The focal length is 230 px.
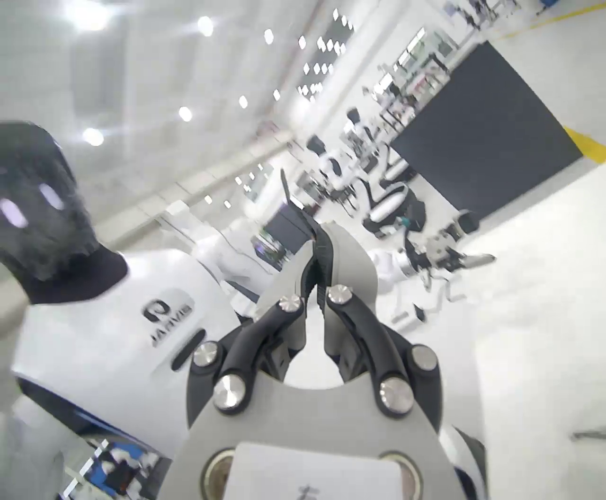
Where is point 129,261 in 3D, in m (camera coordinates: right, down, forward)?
(-0.330, 0.033, 0.376)

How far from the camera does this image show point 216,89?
4302mm

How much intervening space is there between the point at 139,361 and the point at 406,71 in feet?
20.363

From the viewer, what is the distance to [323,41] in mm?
5158

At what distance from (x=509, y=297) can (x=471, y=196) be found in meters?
1.468

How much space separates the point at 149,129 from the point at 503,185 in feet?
16.331

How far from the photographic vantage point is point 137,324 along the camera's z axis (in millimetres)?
301

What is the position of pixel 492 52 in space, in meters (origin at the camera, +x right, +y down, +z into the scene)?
(0.944, -1.037, 1.159)

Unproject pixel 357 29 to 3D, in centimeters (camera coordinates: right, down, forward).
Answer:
(87.7, -475.4, 480.7)

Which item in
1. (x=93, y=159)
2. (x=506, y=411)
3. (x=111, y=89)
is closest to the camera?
(x=506, y=411)

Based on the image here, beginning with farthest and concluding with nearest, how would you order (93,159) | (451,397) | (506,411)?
(93,159)
(451,397)
(506,411)

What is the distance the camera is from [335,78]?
544.3 centimetres

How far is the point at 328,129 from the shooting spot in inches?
239.49

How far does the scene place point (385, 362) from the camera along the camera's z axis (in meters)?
0.065

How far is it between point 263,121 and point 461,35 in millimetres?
4803

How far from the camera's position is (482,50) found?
117.6 cm

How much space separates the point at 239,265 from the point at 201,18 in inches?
184.53

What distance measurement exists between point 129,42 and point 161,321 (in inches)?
168.84

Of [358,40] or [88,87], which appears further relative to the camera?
[358,40]

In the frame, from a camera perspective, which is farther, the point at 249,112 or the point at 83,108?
the point at 249,112

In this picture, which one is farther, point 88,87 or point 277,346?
point 88,87

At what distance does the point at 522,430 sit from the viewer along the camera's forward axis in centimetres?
28.1

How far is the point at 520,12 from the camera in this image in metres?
3.597
